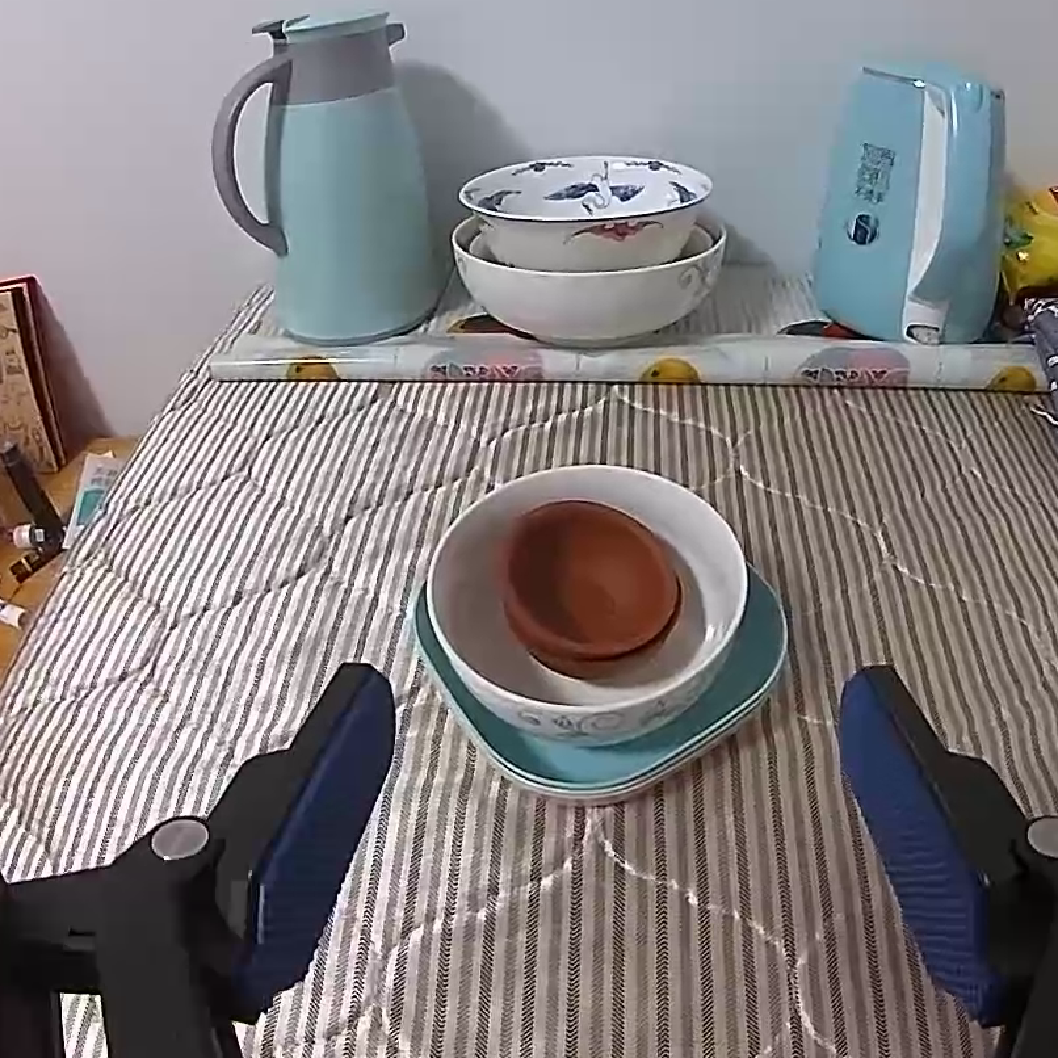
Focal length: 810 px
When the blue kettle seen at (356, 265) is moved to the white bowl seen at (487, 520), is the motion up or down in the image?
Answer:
down
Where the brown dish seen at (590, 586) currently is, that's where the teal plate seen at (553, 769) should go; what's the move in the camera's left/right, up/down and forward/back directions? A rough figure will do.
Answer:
right by 12mm, up by 62mm and forward by 49mm
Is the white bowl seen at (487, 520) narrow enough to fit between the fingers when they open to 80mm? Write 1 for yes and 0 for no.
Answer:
0
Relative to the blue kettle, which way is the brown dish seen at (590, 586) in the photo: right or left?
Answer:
right
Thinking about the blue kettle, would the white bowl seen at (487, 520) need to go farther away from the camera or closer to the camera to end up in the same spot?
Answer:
farther
